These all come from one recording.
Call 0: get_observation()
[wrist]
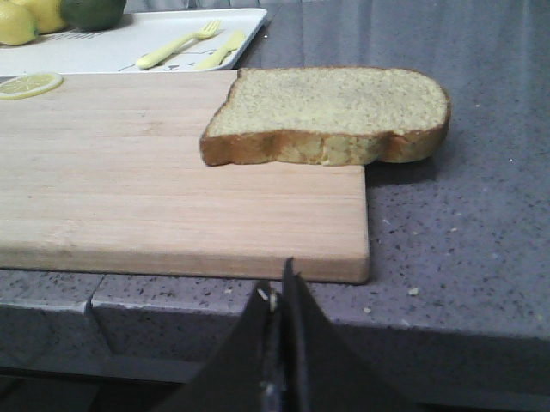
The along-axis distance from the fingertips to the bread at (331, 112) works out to 158 millimeters.
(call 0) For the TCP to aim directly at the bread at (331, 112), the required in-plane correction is 31 millimeters to the right and 28 millimeters up.
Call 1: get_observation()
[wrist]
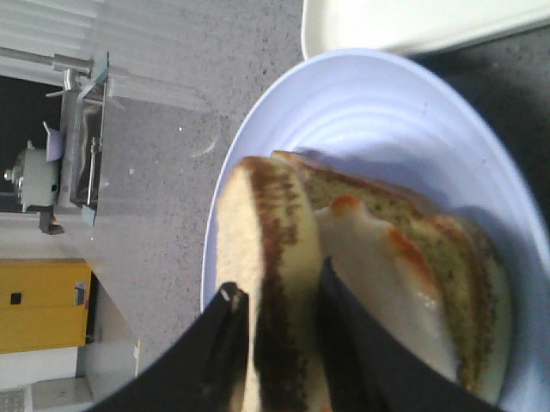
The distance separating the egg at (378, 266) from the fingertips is 39 millimeters.
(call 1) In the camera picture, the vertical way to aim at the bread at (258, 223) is up.
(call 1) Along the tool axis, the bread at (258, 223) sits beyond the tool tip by 8 millimeters.
